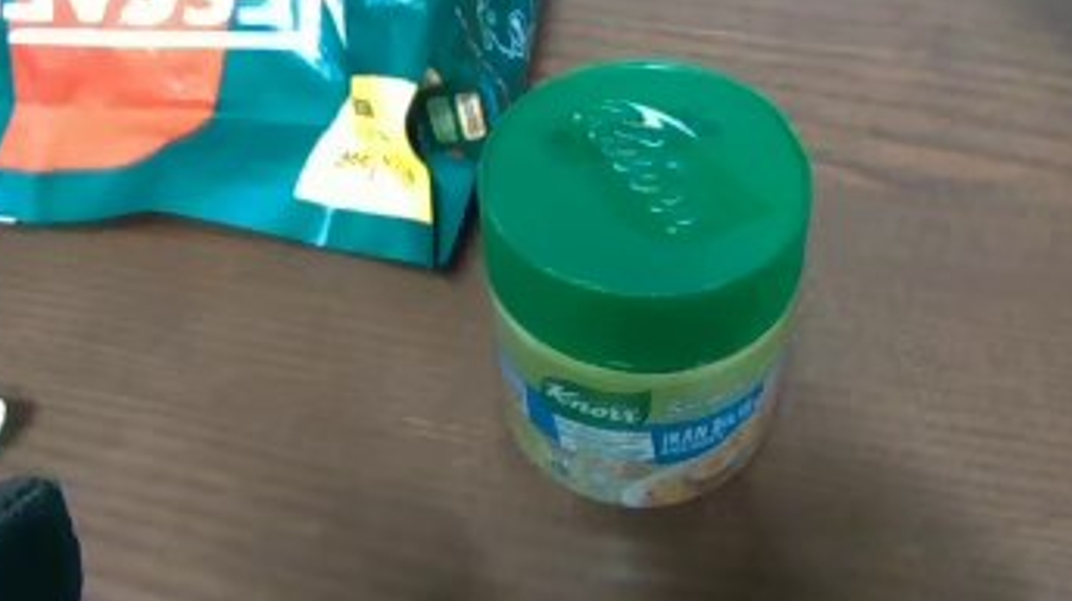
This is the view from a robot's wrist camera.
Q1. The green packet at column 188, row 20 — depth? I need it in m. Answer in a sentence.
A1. From the viewpoint of this photo, the green packet at column 188, row 20 is 0.291m away.

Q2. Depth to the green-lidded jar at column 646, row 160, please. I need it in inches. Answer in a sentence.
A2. The green-lidded jar at column 646, row 160 lies at roughly 7.9in from the camera.

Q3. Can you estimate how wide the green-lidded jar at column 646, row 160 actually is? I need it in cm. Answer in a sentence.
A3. The physical width of the green-lidded jar at column 646, row 160 comes out to 5.9cm.

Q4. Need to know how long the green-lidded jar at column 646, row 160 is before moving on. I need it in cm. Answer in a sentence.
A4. The true length of the green-lidded jar at column 646, row 160, not its pixel size, is 9.9cm.

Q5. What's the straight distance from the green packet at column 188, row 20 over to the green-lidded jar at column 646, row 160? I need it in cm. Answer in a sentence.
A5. The green packet at column 188, row 20 and the green-lidded jar at column 646, row 160 are 15.9cm apart.

